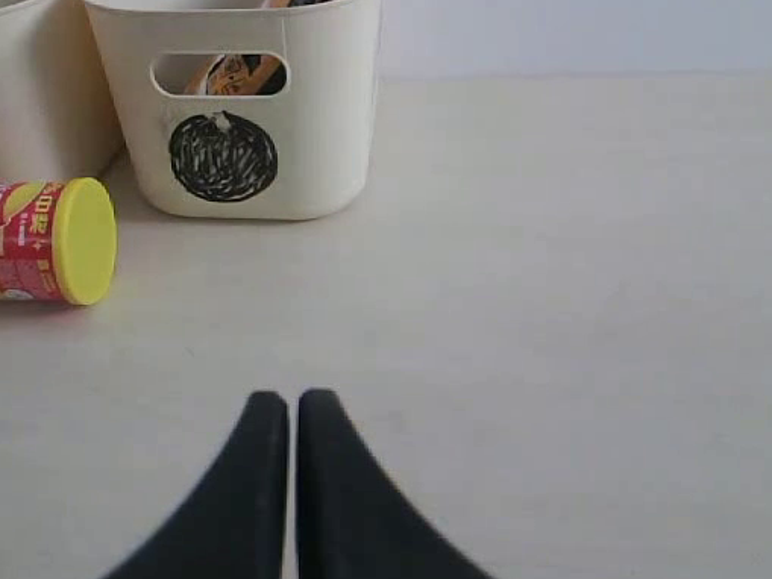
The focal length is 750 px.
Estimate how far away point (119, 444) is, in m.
0.34
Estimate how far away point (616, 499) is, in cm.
30.5
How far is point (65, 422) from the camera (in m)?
0.36
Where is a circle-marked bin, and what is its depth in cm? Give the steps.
Position in the image: (305, 134)
Opposite edges: (105, 65), (376, 65)
Apparent size = 376 - 105 = 271 px
Actual size ≈ 16.1 cm
Depth = focal length · actual size / apparent size = 750 · 16.1 / 271 = 44.6 cm
